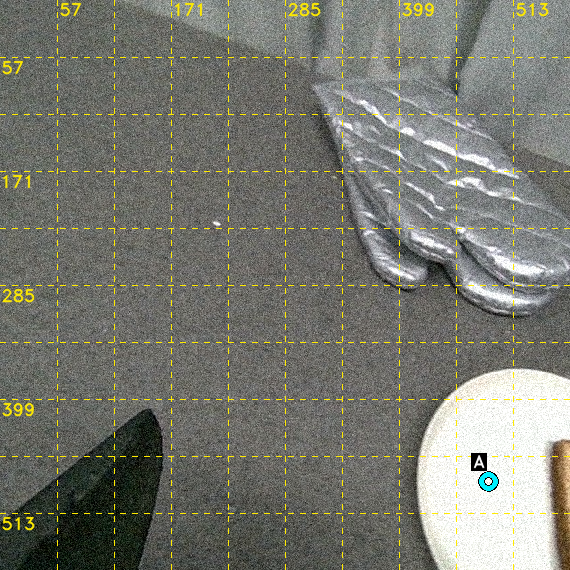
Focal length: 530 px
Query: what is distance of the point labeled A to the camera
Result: It's 33.8 centimetres away.
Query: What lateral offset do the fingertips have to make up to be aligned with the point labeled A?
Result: Maybe 9.3 centimetres to the right.
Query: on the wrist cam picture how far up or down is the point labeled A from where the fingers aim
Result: Should be 18.8 centimetres down.
